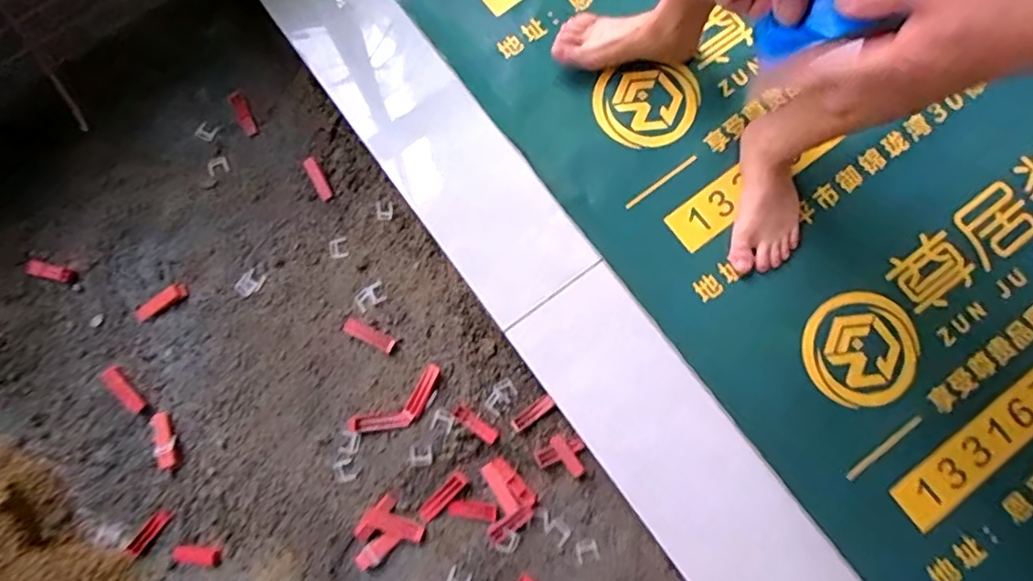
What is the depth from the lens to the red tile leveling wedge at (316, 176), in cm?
93.5
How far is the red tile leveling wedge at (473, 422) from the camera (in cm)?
86.9
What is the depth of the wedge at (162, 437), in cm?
87.1
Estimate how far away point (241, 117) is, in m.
0.97
